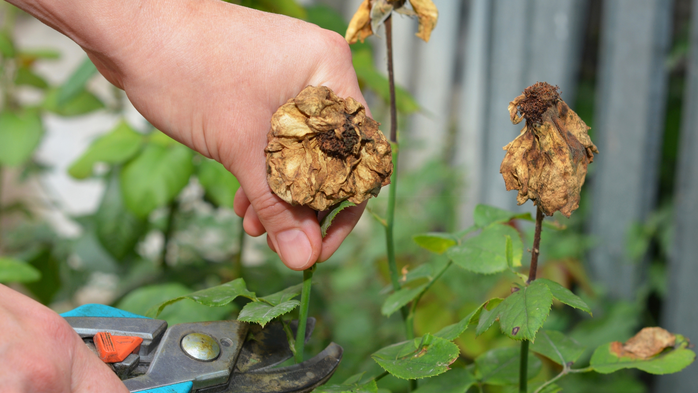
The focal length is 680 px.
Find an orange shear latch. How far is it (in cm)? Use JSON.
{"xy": [115, 346], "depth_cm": 30.7}
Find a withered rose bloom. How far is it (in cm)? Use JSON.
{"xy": [546, 151], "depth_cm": 27.0}
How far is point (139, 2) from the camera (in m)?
0.32
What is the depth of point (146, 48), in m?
0.32
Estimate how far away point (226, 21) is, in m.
0.32
